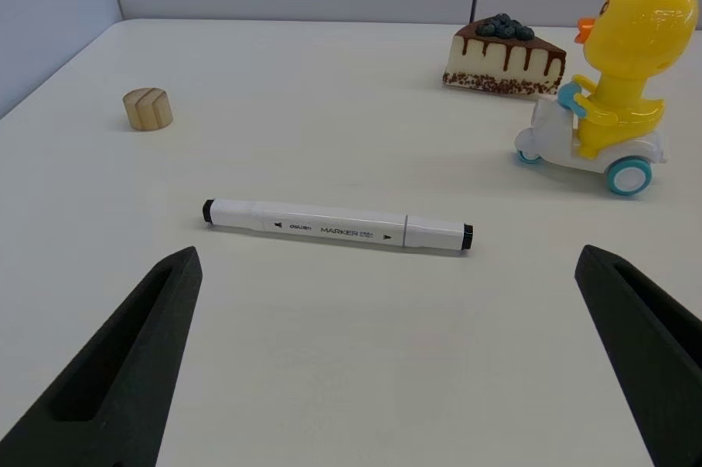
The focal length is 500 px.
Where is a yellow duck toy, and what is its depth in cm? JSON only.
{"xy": [640, 32], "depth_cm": 26.4}
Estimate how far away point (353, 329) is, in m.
0.236
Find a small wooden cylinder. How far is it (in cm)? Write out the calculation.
Pixel: (145, 101)
Opposite edges: (127, 114), (169, 103)
Size in the image = √((169 - 127)² + (114 - 103)²) = 43 px
Real size ≈ 3.2 cm
Depth = focal length · real size / size in the image = 500 · 3.2 / 43 = 37.2 cm
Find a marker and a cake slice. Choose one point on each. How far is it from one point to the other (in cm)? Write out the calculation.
Marker: at (383, 228), depth ≈ 27.6 cm
Cake slice: at (502, 62), depth ≈ 40.9 cm
Offset across the image ≈ 18.5 cm
Depth offset = 40.9 - 27.6 = 13.3 cm
Total distance = √(offset across the image² + depth offset²) = √(18.5² + 13.3²) = 22.8 cm
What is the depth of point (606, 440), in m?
0.193
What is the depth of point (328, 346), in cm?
22.8
